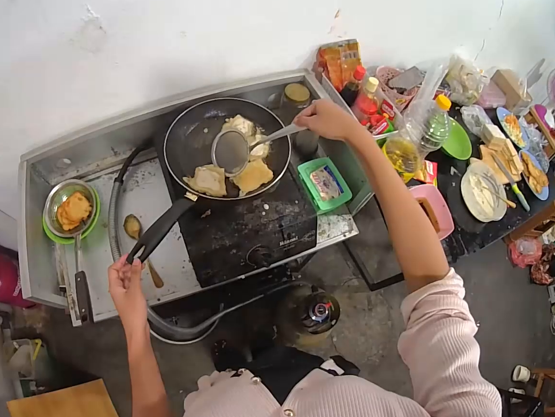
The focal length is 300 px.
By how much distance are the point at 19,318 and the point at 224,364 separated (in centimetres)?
112.5

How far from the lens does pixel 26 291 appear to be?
1.324ft

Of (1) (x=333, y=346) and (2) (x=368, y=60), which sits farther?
(1) (x=333, y=346)

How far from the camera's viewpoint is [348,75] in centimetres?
78.1

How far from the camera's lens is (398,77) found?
781mm

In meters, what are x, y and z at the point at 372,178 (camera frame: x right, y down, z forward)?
(0.126, -0.038, 0.373)

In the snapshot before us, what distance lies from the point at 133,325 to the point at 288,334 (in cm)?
98.2

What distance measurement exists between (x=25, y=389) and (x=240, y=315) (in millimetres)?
1157

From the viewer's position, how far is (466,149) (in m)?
0.82

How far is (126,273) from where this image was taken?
0.41m

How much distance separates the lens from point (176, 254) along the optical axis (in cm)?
66.2

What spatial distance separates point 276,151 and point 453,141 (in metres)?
0.61

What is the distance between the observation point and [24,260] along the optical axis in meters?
0.43

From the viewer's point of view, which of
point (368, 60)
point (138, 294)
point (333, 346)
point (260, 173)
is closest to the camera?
point (138, 294)

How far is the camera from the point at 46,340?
3.272 feet

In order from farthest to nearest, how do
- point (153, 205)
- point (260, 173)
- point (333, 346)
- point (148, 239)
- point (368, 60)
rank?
point (333, 346) → point (368, 60) → point (153, 205) → point (260, 173) → point (148, 239)

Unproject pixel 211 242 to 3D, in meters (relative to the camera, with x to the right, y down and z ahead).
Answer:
(-0.127, 0.066, 0.557)

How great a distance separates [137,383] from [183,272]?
33.3 centimetres

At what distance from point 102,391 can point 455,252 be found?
146.4 cm

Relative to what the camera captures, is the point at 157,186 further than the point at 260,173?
Yes

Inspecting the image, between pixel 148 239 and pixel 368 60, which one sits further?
pixel 368 60

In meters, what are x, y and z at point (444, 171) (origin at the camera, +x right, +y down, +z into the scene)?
(0.537, -0.116, 0.826)

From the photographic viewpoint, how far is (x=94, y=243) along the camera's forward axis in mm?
632
